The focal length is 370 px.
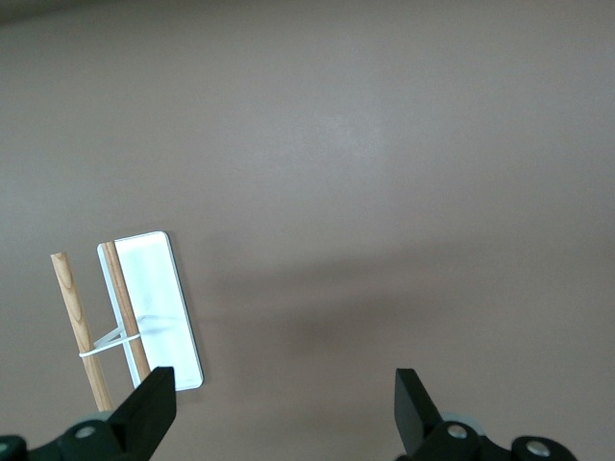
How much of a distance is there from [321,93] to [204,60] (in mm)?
163

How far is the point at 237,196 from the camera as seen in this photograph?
1.686 ft

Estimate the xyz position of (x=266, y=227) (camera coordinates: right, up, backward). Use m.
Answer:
(-0.061, 0.010, -0.517)

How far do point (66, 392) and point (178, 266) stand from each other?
0.28 metres

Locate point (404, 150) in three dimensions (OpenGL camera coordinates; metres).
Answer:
(0.124, 0.112, -0.492)

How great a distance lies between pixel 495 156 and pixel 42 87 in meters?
0.62

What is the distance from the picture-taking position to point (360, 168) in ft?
1.64

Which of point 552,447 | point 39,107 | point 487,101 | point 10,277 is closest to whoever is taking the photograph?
point 552,447

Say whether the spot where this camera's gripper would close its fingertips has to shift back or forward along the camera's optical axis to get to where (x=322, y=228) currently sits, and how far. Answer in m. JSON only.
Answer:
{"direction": "forward", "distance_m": 0.348}

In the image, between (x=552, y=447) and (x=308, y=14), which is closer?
(x=552, y=447)

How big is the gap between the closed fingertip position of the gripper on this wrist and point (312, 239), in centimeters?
35.6

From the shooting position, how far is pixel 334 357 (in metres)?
0.54

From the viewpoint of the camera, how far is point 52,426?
58.0 cm

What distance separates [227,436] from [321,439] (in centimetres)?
14.3

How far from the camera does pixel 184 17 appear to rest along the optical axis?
488 mm

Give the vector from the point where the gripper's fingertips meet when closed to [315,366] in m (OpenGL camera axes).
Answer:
(0.018, -0.129, -0.375)

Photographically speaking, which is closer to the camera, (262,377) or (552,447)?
(552,447)

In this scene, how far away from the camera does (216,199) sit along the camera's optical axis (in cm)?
51.6

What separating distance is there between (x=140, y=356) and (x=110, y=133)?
30.6 cm

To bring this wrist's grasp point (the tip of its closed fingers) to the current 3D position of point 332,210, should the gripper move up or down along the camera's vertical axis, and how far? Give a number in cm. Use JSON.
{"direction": "up", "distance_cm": 9.5}

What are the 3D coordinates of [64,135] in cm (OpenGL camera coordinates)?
(-34.5, 13.9, -51.8)

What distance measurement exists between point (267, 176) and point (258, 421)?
36.4cm

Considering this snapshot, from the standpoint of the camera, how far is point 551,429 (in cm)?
52.9

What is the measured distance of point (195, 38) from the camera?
19.31 inches

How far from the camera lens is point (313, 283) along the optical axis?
20.61 inches

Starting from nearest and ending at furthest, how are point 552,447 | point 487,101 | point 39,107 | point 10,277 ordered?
point 552,447
point 487,101
point 39,107
point 10,277

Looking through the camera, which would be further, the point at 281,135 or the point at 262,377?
the point at 262,377
